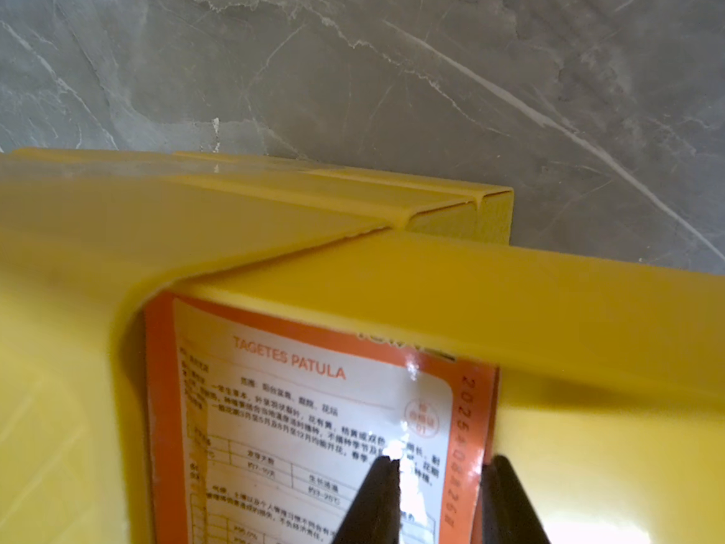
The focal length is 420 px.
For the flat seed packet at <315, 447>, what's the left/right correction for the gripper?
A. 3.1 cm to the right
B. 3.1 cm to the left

B. 3.1 cm to the left

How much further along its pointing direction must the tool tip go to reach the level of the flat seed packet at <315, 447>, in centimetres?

1.7 cm

